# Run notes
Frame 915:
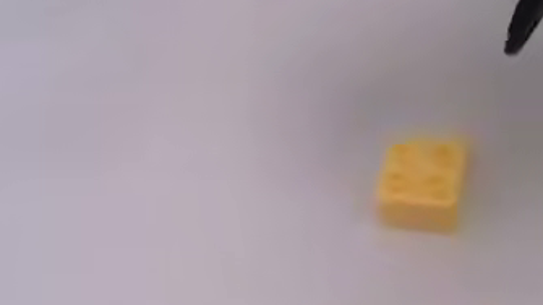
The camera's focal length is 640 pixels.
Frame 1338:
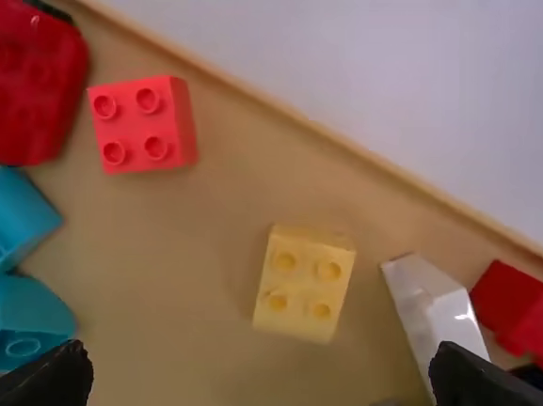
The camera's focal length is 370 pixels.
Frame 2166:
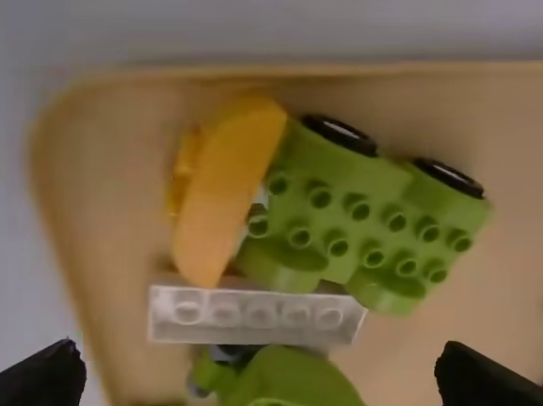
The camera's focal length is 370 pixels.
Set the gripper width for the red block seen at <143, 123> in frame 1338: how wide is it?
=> ~0.036 m
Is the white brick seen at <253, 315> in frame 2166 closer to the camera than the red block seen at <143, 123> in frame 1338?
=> No
